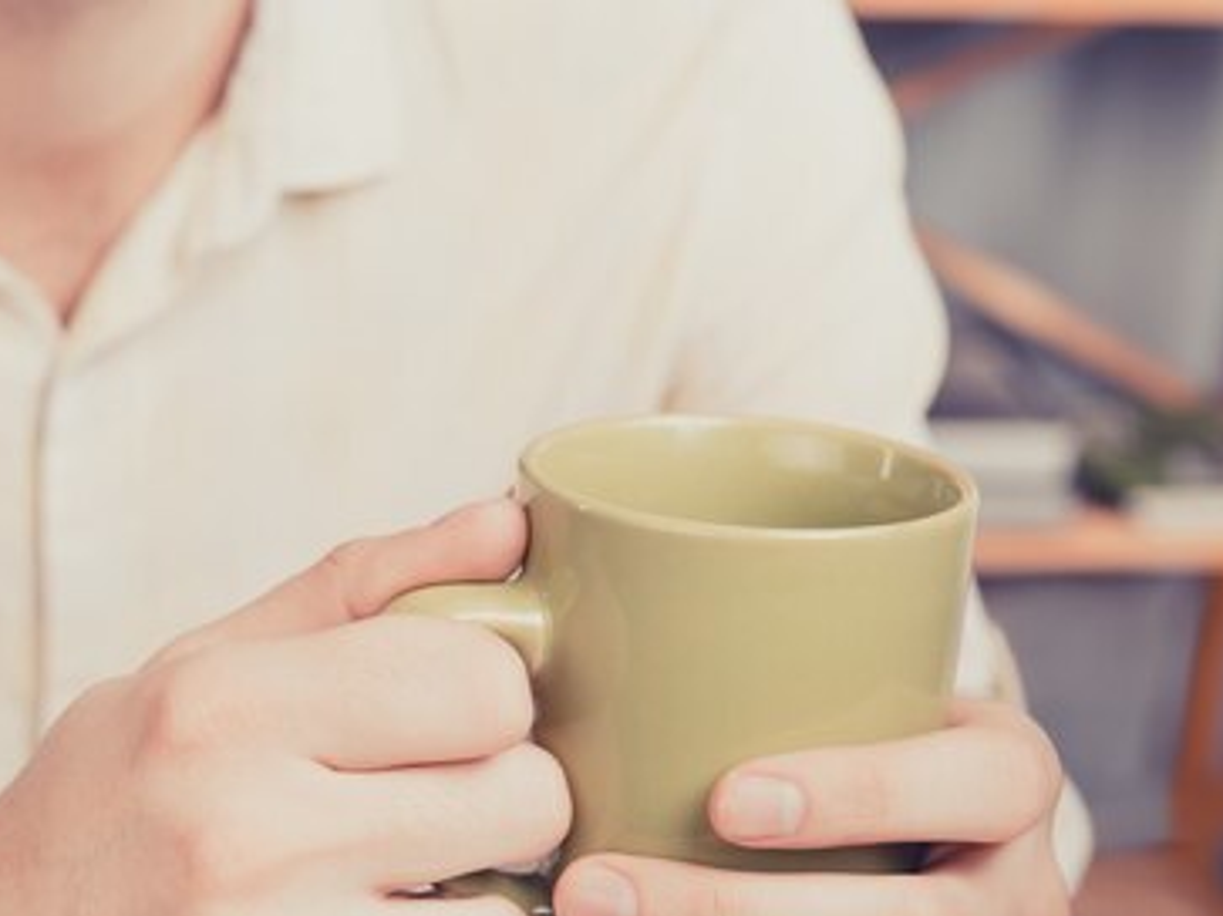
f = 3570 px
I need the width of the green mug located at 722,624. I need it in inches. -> Maybe 4 in.
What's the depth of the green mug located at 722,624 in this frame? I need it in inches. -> It's 24 in away.
